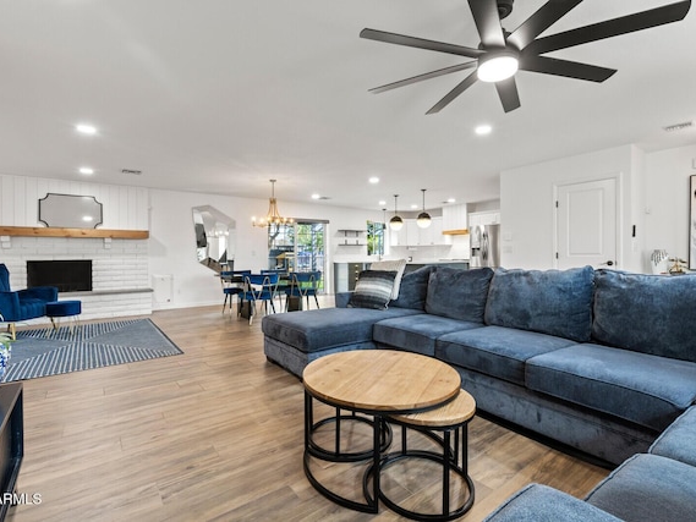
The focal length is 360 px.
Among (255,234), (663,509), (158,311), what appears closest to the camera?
(663,509)

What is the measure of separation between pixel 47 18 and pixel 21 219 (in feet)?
18.1

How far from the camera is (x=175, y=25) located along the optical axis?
2063 mm

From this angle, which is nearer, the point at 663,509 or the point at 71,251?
the point at 663,509

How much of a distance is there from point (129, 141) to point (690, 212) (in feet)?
22.8

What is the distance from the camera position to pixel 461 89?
222 centimetres

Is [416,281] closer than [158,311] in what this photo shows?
Yes

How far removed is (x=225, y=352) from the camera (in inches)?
156

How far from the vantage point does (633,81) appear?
9.29 feet

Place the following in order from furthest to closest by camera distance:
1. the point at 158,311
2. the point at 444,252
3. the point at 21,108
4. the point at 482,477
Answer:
the point at 444,252 > the point at 158,311 > the point at 21,108 > the point at 482,477

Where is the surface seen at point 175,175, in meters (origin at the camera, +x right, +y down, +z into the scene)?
(-2.87, -1.43, 5.89)

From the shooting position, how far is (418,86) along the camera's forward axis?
9.29ft

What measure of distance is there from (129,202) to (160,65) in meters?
5.23

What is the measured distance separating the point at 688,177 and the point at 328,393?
18.3ft

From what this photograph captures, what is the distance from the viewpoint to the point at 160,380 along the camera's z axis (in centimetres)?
309

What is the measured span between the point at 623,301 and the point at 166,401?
3219mm

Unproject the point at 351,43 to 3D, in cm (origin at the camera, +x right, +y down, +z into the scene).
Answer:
(2, -139, 226)

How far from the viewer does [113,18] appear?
6.56ft

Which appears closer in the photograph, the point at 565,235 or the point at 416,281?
the point at 416,281

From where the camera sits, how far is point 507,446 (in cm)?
202

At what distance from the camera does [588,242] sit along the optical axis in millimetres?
4829

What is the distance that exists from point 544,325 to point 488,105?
2024 millimetres

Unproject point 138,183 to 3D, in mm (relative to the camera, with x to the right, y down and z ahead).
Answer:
(-3905, -1440, 6608)
